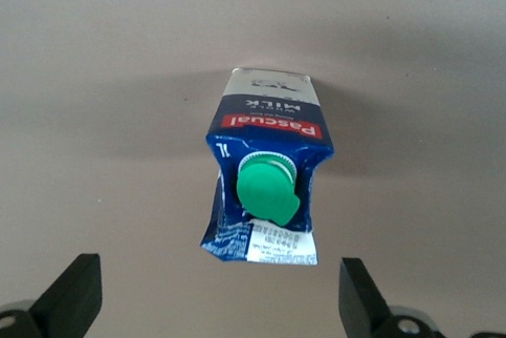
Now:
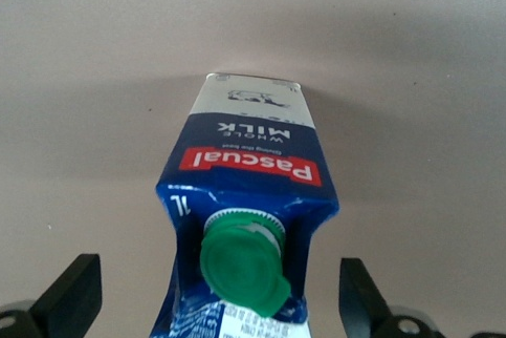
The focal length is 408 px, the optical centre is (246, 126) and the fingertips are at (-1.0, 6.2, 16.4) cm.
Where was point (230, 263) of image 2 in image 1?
[257, 188]
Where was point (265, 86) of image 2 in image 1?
[281, 77]
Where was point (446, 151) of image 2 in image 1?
[436, 134]
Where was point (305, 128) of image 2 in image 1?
[312, 105]
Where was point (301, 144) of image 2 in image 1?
[308, 114]
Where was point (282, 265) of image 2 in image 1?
[294, 188]
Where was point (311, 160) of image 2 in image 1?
[315, 123]
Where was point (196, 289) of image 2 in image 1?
[233, 209]
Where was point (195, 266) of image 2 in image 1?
[233, 192]
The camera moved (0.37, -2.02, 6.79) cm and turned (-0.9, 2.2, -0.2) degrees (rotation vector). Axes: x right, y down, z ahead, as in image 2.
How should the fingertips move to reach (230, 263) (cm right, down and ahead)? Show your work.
Same point in image 1: (257, 188)
Lens distortion: small
With the camera's turn undone = (257, 188) rotated by (0.9, -2.2, 0.2) degrees = (241, 181)
Disparity in y = 181 − 263 = -82 px
Pixels from centre = 181 − 126 = 55 px
Depth = (focal length × move down − pixels from centre × move ahead) / disparity = (408 × (-2.02) − 55 × 6.79) / (-82) = (-824.16 − 373.45) / (-82) = -1197.61 / (-82) = 14.6 cm
Right of the camera = (x − centre x) × depth / focal length = (230 − 246) × 14.6 / 408 = -0.6 cm
Down from the camera = (y − centre y) × depth / focal length = (263 − 126) × 14.6 / 408 = 4.9 cm
From the fingertips = (right, down, depth) − fingertips = (-0.6, 4.9, 14.6) − (-1.0, 6.2, 16.4) = (0.4, -1.3, -1.8) cm
Is that point where the fingertips would close? maybe
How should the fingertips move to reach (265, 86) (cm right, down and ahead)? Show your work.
Same point in image 1: (281, 77)
Lens distortion: small
With the camera's turn undone = (281, 77) rotated by (0.9, -2.2, 0.2) degrees = (265, 71)
Disparity in y = 71 − 86 = -15 px
Pixels from centre = 71 − 126 = -55 px
Depth = (focal length × move down − pixels from centre × move ahead) / disparity = (408 × (-2.02) − (-55) × 6.79) / (-15) = (-824.16 − (-373.45)) / (-15) = -450.71 / (-15) = 30.0 cm
Right of the camera = (x − centre x) × depth / focal length = (265 − 246) × 30.0 / 408 = 1.4 cm
Down from the camera = (y − centre y) × depth / focal length = (86 − 126) × 30.0 / 408 = -2.9 cm
From the fingertips = (right, down, depth) − fingertips = (1.4, -2.9, 30.0) − (-1.0, 6.2, 16.4) = (2.4, -9.1, 13.6) cm
Is that point where the fingertips would close? no
